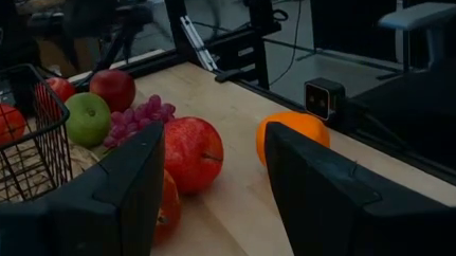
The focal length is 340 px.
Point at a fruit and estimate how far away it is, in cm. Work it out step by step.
Location: (193, 165)
Endpoints: (194, 117), (194, 193)
Size in the image = 193 − 117 = 76 px
Physical size ≈ 8.0 cm
Distance from the camera = focal length × physical size ÷ size in the image = 340 × 8.0 ÷ 76 = 35.8 cm
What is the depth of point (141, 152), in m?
0.081
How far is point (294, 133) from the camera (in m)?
0.094
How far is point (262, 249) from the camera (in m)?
0.310
